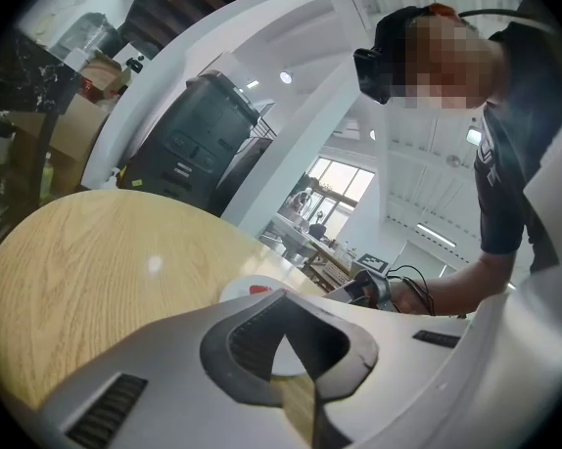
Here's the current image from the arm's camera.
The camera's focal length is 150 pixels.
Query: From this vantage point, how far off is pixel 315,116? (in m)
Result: Around 0.781 m.
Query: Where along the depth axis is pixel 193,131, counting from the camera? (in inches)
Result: That's 27.4 in.
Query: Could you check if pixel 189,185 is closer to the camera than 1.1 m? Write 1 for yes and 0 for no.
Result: 1
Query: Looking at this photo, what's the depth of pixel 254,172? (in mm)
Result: The camera is 927 mm from pixel 254,172.
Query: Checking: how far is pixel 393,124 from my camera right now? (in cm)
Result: Maybe 156.8 cm.
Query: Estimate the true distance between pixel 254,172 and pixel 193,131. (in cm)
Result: I get 44.8 cm.
